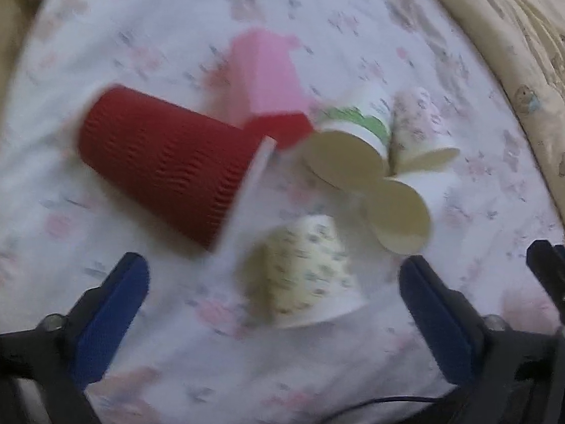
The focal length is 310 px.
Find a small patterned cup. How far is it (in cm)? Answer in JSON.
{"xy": [302, 275], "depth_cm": 19.5}
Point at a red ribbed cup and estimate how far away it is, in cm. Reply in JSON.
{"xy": [171, 159], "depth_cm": 17.0}
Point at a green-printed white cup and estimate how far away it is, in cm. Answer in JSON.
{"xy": [352, 144], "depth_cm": 23.1}
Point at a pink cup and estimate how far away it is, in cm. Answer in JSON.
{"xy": [266, 88], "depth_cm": 21.9}
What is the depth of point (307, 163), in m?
0.275
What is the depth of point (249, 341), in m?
0.211
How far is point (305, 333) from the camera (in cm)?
22.9
